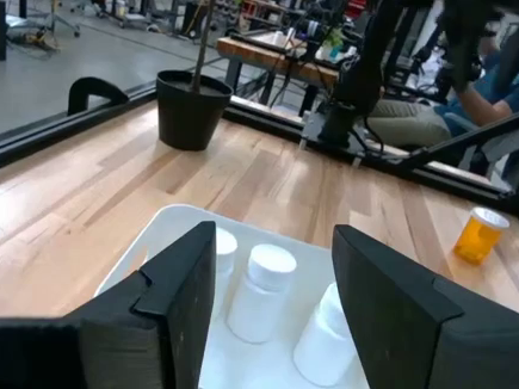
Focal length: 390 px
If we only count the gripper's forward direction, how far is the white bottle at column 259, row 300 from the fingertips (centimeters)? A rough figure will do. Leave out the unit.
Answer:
15
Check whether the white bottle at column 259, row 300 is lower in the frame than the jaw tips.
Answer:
yes
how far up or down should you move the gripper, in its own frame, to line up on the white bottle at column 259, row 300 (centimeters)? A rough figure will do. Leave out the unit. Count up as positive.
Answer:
-13
